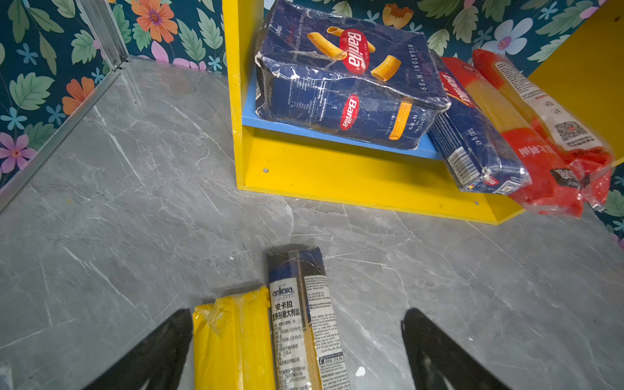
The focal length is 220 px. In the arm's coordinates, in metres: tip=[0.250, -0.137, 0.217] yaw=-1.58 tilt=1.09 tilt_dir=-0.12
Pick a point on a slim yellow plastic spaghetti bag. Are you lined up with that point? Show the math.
Slim yellow plastic spaghetti bag: pixel (232, 344)
Spot straight below the gripper: (264, 347)
Error right in the image ≈ -0.035 m
Error up in the image ≈ 0.003 m
Image right, in the arm's axes = (cos(yaw), sin(yaw)) = (cos(-1.58), sin(-1.58)) = (-0.009, -1.000)
Image up, in the arm's axes = (-sin(yaw), cos(yaw)) = (1.000, -0.009)
Move = error right × image right + error up × image up = -0.035 × (-0.009, -1.000) + 0.003 × (1.000, -0.009) = (0.003, 0.035) m
New position = tip + move = (0.250, -0.137) + (0.003, 0.035) = (0.253, -0.102) m
Distance to move = √(0.003² + 0.035²) = 0.035 m
Lined up (within 0.02 m)? 0.035 ≥ 0.02, so no
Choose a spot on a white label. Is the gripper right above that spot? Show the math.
White label: pixel (296, 304)
Spot straight below the gripper: (264, 347)
Error right in the image ≈ 0.035 m
Error up in the image ≈ 0.041 m
Image right, in the arm's axes = (cos(yaw), sin(yaw)) = (cos(-1.58), sin(-1.58)) = (-0.009, -1.000)
Image up, in the arm's axes = (-sin(yaw), cos(yaw)) = (1.000, -0.009)
Move = error right × image right + error up × image up = 0.035 × (-0.009, -1.000) + 0.041 × (1.000, -0.009) = (0.041, -0.035) m
New position = tip + move = (0.250, -0.137) + (0.041, -0.035) = (0.291, -0.172) m
Distance to move = √(0.041² + (-0.035)²) = 0.054 m
Lined up (within 0.02 m)? 0.054 ≥ 0.02, so no
